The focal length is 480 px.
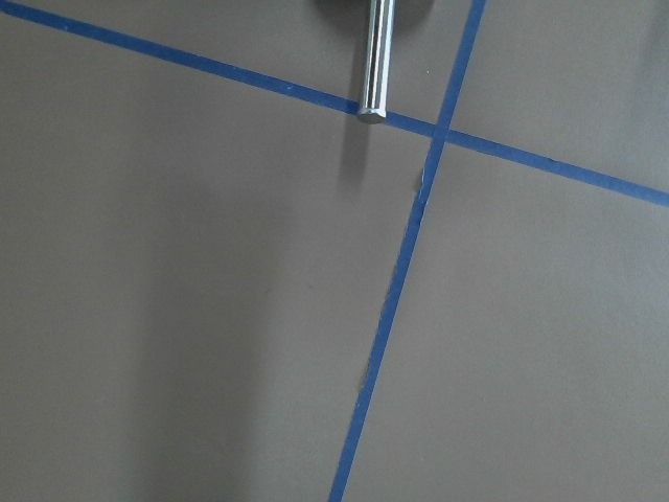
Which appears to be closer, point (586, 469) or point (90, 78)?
point (90, 78)

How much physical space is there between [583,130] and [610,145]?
0.082 feet

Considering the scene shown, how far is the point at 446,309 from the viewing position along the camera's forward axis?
0.372m

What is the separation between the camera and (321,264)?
36.7 cm

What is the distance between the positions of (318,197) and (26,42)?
242 mm

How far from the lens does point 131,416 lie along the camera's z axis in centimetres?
36.4

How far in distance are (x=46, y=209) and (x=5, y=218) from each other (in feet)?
0.100

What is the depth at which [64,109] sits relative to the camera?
1.166 feet

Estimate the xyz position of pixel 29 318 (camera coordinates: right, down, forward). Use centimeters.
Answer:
(-22.8, 5.1, 35.9)

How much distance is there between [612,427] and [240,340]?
0.981ft

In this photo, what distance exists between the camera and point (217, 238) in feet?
1.191

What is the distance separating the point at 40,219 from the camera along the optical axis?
35.7cm

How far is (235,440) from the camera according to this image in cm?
36.8

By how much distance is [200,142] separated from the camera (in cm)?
36.0

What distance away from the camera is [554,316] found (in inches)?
14.79

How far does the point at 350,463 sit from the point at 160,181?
25.9cm

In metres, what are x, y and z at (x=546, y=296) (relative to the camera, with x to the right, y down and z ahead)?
(0.163, 0.037, 0.375)

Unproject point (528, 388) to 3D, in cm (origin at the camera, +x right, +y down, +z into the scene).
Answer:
(15.0, 10.8, 37.7)

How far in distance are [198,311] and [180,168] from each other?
4.22 inches
